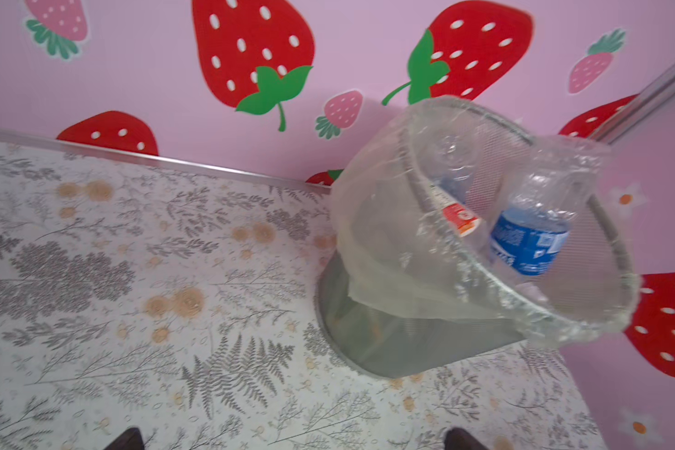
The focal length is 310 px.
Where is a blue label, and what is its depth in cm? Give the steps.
Location: (525, 247)
Endpoints: (519, 272), (531, 228)
Size in pixels = √((531 - 519)² + (272 - 228)²) = 46 px
Real size ≈ 4.9 cm
Depth = focal length × real size / size in pixels = 310 × 4.9 / 46 = 33.0 cm
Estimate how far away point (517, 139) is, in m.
0.376
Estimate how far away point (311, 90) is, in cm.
50.1
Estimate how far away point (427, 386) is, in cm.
49.8
